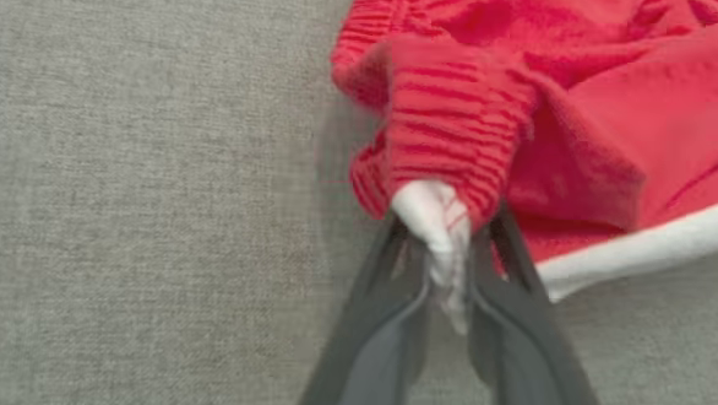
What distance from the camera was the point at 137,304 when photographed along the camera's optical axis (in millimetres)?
153

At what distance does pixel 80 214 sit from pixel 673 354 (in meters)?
0.179

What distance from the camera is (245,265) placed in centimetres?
16.4

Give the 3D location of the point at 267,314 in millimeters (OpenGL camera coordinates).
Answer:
(-23, -29, -159)

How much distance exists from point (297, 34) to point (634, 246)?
13.9 centimetres

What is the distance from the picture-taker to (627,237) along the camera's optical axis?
0.131m

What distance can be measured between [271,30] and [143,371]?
0.122 m

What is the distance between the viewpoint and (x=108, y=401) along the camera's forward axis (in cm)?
14.1

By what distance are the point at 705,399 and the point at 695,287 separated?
39 millimetres

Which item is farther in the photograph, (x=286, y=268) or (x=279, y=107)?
(x=279, y=107)

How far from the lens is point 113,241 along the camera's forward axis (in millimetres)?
159

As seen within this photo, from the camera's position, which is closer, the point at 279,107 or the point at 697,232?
the point at 697,232

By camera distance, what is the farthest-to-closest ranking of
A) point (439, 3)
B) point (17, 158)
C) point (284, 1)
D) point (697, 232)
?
point (284, 1)
point (439, 3)
point (17, 158)
point (697, 232)

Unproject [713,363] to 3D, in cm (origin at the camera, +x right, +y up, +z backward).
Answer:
(11.7, -5.4, -18.7)

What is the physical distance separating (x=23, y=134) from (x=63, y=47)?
0.034 m

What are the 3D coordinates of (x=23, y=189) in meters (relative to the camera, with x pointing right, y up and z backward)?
(-0.084, 0.004, -0.160)

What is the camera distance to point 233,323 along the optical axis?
0.156 metres

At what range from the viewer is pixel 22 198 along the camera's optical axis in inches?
6.28

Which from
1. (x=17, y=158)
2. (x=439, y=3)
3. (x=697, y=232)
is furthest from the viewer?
(x=439, y=3)

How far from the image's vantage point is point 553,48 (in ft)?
0.694

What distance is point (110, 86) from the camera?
18.4cm

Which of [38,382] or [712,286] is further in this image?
[712,286]

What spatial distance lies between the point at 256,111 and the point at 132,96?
3.6cm
